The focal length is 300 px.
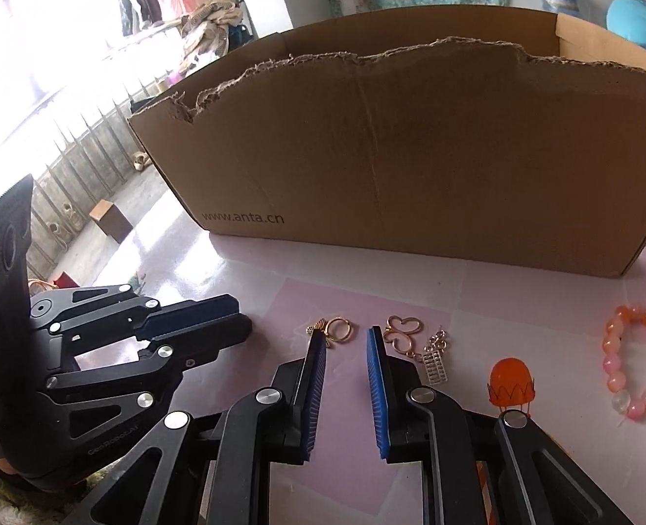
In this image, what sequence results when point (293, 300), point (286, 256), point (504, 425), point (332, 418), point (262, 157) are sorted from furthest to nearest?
point (286, 256), point (293, 300), point (262, 157), point (332, 418), point (504, 425)

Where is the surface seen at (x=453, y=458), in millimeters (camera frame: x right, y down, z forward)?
(28, 43, 52)

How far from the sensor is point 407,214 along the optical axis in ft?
0.45

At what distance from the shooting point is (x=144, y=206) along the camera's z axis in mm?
1517

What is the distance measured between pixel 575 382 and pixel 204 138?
21.6 centimetres

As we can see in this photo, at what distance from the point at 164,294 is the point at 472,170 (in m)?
0.21

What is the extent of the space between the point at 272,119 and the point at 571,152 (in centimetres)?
12.1

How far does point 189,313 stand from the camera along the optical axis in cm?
14.7

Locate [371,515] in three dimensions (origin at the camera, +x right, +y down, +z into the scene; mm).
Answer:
(16, 98, 85)

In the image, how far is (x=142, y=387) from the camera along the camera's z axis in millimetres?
103

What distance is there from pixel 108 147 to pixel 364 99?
2598 millimetres

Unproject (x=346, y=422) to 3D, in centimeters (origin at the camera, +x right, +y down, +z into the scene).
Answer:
(0.9, 6.8, 11.4)

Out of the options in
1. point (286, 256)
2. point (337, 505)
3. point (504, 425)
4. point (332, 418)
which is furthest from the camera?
point (286, 256)

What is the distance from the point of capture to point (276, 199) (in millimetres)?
165

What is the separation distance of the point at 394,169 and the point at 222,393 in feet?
0.45

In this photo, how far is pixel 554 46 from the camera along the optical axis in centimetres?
15.8

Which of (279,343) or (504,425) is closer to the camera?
(504,425)

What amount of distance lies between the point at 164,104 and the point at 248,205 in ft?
0.27

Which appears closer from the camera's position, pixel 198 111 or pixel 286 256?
pixel 198 111

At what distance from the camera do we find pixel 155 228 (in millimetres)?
275

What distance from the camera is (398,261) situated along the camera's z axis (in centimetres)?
16.0

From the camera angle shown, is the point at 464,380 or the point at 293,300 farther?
the point at 293,300

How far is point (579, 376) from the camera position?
8.8cm
